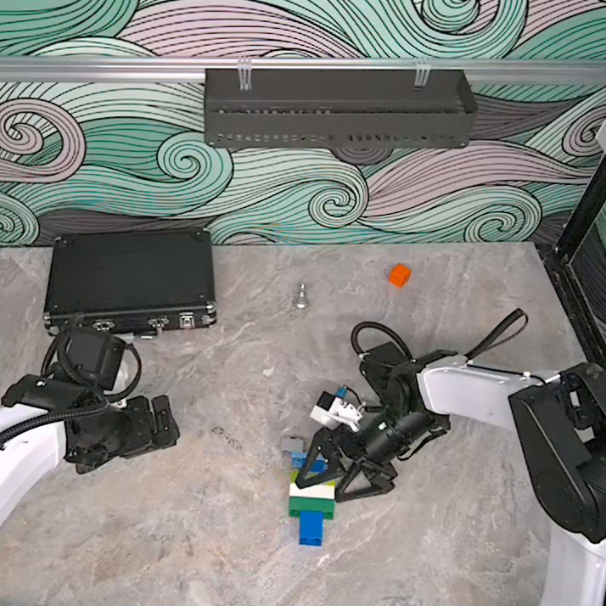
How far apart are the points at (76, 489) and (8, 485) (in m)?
0.431
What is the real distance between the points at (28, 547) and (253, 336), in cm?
48.7
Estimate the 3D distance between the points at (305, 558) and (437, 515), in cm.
20.5
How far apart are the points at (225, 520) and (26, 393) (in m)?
0.409
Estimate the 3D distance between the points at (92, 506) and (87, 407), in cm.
35.9
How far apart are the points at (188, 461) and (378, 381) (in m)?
0.319
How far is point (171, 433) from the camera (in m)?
0.767
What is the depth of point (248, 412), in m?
1.004
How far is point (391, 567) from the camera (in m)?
0.847
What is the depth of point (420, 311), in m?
1.142
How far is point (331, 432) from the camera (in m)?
0.838
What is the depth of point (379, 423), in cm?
82.9
